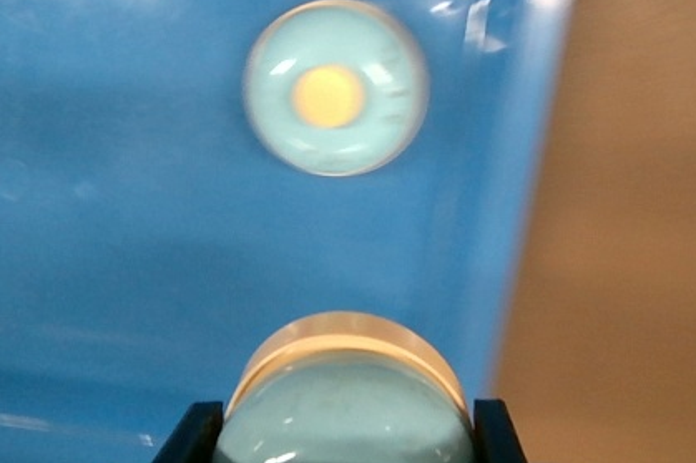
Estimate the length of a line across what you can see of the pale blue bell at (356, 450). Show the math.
True size ≈ 5.2 cm
Edges: (216, 450), (474, 450)
Size in the image = 474 − 216 = 258 px
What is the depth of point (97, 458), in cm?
26.9
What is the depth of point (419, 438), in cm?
12.4
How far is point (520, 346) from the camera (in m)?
0.273
